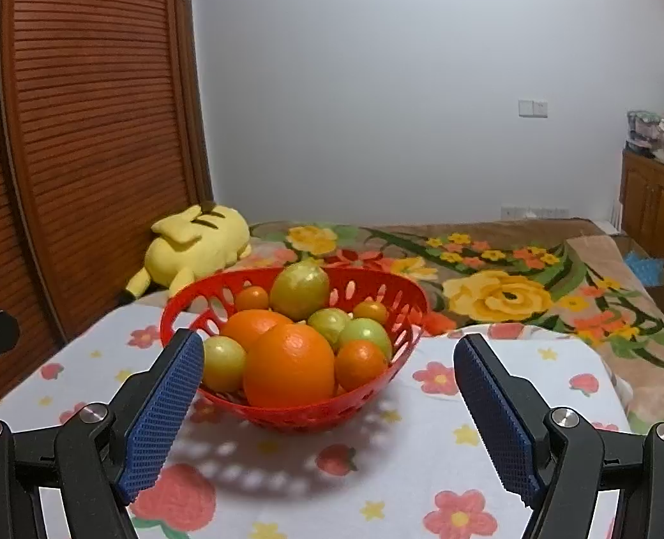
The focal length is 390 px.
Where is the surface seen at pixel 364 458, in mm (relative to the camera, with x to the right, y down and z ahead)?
(28, 164, 313)

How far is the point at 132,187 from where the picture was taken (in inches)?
41.84

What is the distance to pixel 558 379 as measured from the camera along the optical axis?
14.13 inches

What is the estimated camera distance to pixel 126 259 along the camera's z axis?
1056mm

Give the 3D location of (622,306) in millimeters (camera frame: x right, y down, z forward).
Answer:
(801, 125, 871)

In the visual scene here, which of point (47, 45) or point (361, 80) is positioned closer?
point (47, 45)

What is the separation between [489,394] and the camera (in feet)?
0.315

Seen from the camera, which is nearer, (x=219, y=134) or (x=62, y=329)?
(x=62, y=329)

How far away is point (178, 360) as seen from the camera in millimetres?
104

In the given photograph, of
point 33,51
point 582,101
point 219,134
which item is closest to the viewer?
point 33,51

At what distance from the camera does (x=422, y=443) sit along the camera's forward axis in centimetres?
32.1

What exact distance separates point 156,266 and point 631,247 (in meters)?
2.096

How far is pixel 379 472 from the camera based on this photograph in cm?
29.6

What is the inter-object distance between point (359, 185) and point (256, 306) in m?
1.914

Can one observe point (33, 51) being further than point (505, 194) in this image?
No

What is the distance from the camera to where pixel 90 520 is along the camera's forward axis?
0.168 ft

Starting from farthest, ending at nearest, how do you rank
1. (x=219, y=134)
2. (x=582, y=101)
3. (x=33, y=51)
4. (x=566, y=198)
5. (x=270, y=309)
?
(x=219, y=134) → (x=566, y=198) → (x=582, y=101) → (x=33, y=51) → (x=270, y=309)

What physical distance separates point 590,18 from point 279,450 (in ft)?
7.851

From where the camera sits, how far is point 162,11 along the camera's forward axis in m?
1.041

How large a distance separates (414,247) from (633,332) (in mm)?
807

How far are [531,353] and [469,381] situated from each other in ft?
1.170

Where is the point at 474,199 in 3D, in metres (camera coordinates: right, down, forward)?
(0.817, -0.389, 2.119)

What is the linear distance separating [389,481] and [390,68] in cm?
206.2
